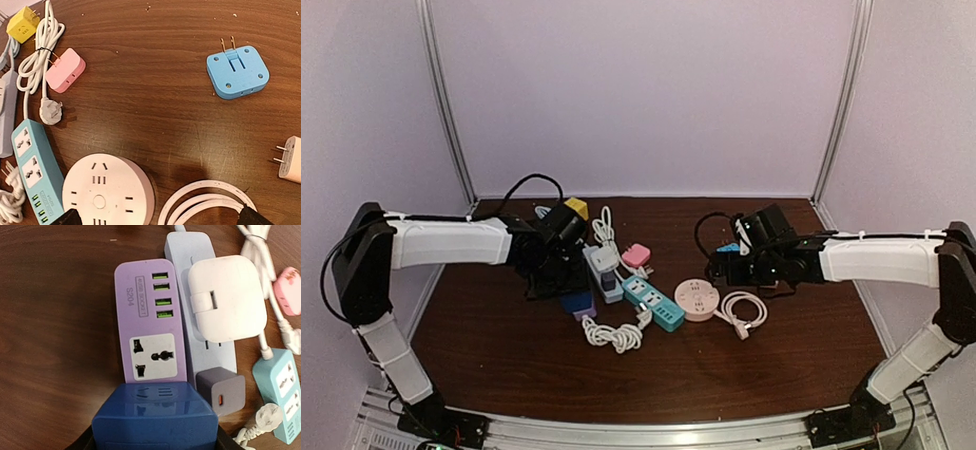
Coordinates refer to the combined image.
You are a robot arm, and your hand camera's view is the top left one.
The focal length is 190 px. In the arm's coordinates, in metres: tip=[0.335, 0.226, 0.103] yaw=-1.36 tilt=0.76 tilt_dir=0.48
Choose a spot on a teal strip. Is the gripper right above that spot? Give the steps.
Teal strip: at (33, 167)
Spot straight below the gripper: (181, 204)
Offset right in the picture ~ -0.185 m
Offset up in the picture ~ 0.033 m
Picture right, in the arm's axes = (cos(yaw), sin(yaw)) = (cos(-1.36), sin(-1.36)) = (0.209, -0.978)
Picture up, in the arm's axes = (-sin(yaw), cos(yaw)) = (0.978, 0.209)
Move = offset right * picture right + offset up * picture up = -0.185 * (0.209, -0.978) + 0.033 * (0.978, 0.209) = (-0.006, 0.188) m
New position = tip + move = (0.335, 0.226) + (-0.006, 0.188) = (0.329, 0.414) m
Length of the move = sqrt((-0.006)**2 + 0.188**2) = 0.188 m
Lined up (within 0.02 m)? 0.188 >= 0.02, so no
